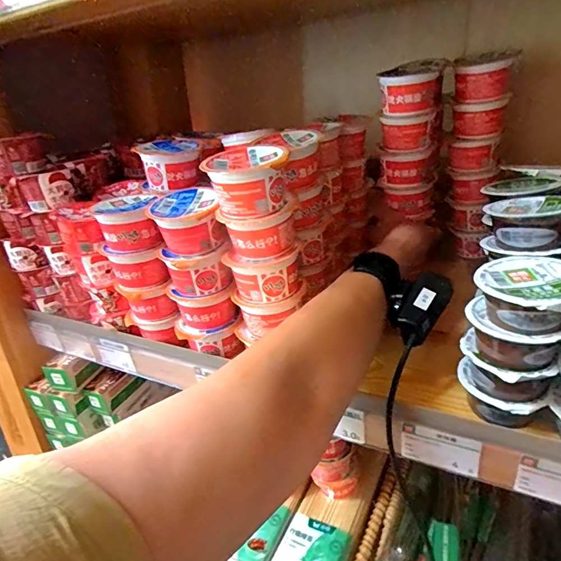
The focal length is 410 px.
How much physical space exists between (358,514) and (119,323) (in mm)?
423

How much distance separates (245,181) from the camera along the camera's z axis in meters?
0.33

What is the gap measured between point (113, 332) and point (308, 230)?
0.27m

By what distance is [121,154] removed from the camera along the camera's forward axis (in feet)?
1.86

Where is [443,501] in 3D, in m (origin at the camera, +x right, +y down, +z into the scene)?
(0.235, 0.319, 0.593)

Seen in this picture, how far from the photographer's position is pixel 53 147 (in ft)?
1.70

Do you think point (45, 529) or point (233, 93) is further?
point (233, 93)

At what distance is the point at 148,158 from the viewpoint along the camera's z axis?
0.44 metres

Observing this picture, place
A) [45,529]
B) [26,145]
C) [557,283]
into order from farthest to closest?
[26,145]
[557,283]
[45,529]

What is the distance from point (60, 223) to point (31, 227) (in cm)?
11.0

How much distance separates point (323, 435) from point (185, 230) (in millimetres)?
220

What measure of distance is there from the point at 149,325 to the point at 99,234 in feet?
0.37

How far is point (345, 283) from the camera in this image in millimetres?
362

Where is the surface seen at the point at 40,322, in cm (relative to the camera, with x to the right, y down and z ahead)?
(-33.4, 5.9, 57.0)

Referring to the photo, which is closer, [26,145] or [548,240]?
[548,240]

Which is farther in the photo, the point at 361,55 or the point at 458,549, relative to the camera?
the point at 361,55

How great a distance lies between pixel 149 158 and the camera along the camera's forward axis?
1.441ft

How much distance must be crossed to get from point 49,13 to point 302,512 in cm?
65.2

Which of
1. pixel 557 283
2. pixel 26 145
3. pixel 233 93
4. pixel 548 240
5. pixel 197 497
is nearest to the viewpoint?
pixel 197 497

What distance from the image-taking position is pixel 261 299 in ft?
1.25

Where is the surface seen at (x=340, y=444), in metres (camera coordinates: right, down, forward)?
(0.080, 0.220, 0.551)

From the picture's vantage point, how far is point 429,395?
369 mm

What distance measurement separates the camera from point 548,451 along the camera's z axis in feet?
0.97
